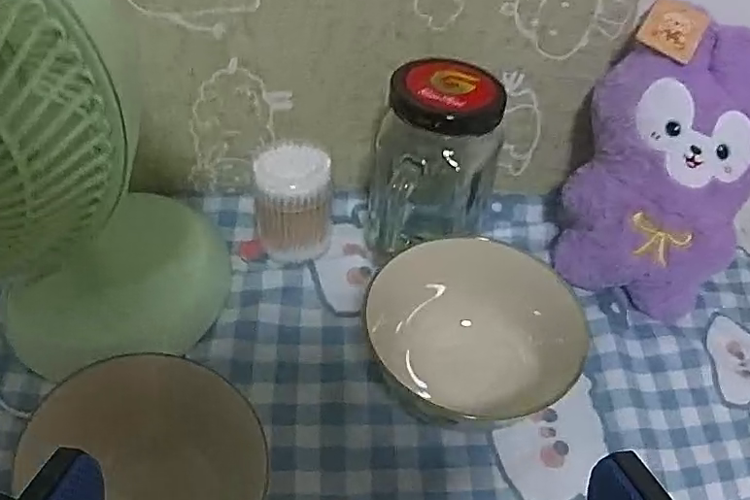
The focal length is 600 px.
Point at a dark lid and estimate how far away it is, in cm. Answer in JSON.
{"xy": [444, 95], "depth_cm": 33.6}
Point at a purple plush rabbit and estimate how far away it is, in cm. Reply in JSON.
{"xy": [681, 135], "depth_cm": 33.9}
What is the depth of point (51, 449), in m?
0.27
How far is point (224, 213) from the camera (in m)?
0.47
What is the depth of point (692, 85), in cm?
33.2
